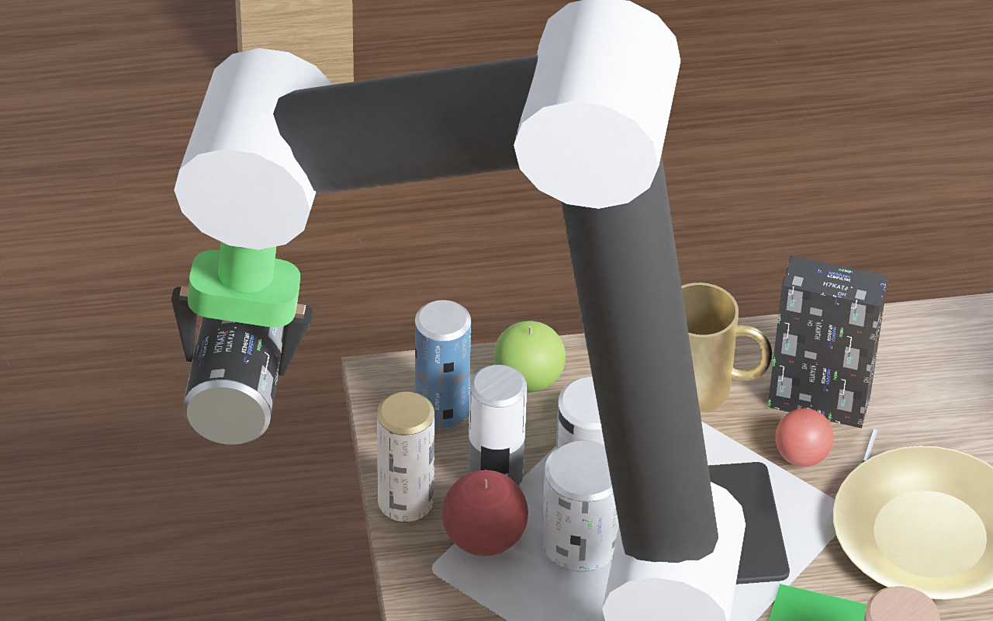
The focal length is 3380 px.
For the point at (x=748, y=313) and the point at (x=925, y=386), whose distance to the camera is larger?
point at (x=748, y=313)
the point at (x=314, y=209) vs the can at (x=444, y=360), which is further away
point at (x=314, y=209)
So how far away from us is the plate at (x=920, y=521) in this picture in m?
3.21
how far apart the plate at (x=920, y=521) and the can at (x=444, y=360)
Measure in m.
0.48
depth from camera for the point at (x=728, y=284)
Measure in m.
4.28
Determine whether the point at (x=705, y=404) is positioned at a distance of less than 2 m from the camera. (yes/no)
No
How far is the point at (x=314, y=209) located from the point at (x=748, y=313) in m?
0.58
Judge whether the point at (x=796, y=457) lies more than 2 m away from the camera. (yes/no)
Yes
